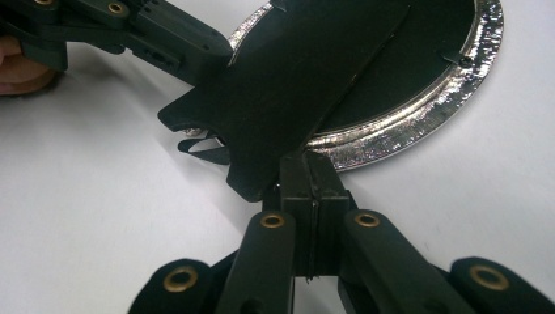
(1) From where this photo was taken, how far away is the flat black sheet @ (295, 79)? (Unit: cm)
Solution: 11.4 centimetres
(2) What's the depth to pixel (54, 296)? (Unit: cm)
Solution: 10.9 centimetres
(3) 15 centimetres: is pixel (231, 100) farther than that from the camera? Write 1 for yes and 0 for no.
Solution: 0
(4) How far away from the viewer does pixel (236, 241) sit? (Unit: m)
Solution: 0.110 metres
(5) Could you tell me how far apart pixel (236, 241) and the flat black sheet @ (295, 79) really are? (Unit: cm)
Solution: 6.8 centimetres
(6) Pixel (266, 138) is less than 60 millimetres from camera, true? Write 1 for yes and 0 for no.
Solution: 0
